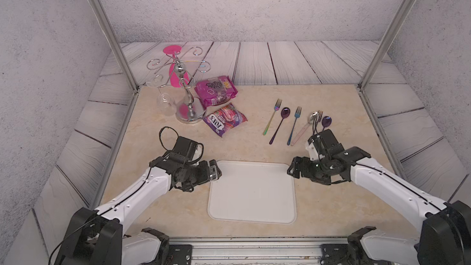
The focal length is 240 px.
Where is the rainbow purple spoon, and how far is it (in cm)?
(285, 113), 110.9 cm
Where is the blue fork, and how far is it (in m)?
(298, 111), 1.126 m
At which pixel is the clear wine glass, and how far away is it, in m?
(166, 105), 0.945 m
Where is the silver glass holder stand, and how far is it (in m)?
(190, 109), 1.119 m
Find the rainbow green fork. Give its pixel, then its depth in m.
(276, 108), 1.145 m
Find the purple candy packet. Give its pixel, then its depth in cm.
(224, 118), 107.5 cm
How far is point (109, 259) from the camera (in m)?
0.409
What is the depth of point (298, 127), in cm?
106.9
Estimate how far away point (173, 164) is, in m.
0.627
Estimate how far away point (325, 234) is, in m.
0.797
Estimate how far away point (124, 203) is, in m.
0.477
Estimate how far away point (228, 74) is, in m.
1.220
